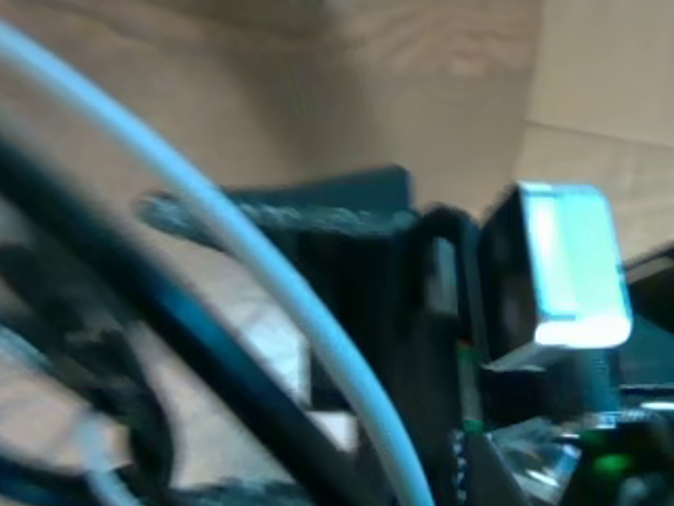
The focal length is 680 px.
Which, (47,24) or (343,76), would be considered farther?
(343,76)

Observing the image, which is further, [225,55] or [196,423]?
[196,423]

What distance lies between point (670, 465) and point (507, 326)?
0.136 metres

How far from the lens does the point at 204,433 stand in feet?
1.628

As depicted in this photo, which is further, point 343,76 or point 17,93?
point 343,76

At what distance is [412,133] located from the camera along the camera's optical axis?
65.2 cm

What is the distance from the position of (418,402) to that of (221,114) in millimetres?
286

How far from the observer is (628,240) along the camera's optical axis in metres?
0.876

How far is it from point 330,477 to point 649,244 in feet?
2.923

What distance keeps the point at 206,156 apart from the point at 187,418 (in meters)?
0.178

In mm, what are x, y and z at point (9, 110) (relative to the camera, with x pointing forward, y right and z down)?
(327, -146, -65)

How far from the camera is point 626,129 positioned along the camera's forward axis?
84.5 centimetres

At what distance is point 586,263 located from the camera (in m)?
0.156

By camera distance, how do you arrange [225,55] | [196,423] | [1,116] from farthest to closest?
[196,423] → [225,55] → [1,116]

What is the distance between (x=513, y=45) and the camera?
80.9 cm

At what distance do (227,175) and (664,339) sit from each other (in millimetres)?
334

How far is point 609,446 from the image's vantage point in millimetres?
264

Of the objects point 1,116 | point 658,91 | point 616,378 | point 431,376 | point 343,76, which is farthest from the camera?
point 658,91

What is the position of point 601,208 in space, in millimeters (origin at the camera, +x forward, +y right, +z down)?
(162, 66, -11)

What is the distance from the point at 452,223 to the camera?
8.80 inches

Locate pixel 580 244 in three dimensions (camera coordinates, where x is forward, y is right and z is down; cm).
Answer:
(15.8, 5.9, -0.2)

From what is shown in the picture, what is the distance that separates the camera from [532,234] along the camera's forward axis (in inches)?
6.20

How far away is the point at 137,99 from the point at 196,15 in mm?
62
